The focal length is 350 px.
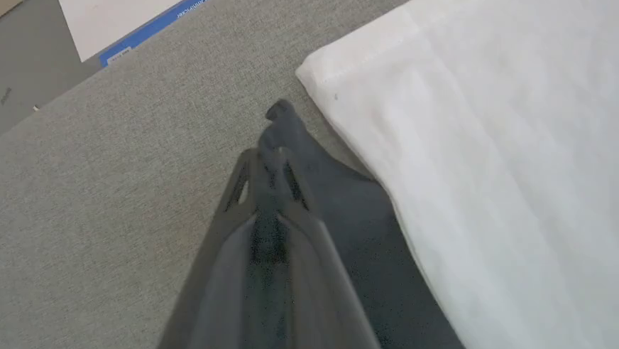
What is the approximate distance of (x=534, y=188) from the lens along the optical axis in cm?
16.9

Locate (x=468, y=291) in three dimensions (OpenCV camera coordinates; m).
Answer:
(0.069, 0.051, 0.172)

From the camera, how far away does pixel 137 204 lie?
19.2 centimetres

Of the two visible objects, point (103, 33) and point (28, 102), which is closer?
point (103, 33)

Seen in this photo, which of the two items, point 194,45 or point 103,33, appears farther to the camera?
point 103,33

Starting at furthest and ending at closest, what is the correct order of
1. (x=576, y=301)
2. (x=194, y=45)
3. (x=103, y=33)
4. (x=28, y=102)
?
(x=28, y=102) → (x=103, y=33) → (x=194, y=45) → (x=576, y=301)

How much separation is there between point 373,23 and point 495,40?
0.184 feet

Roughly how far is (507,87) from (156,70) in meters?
0.185

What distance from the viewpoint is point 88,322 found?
19.5 centimetres

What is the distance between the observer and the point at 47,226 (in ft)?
0.655

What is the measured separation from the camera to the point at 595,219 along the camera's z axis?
0.168m

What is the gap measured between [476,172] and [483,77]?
0.044 meters

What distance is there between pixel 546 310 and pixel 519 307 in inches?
0.43

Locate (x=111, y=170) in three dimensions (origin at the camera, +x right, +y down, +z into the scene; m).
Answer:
(-0.119, -0.001, 0.195)

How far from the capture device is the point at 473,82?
0.558ft

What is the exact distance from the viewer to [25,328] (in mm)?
201

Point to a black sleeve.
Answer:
[283,118]

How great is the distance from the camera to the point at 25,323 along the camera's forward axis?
0.661ft
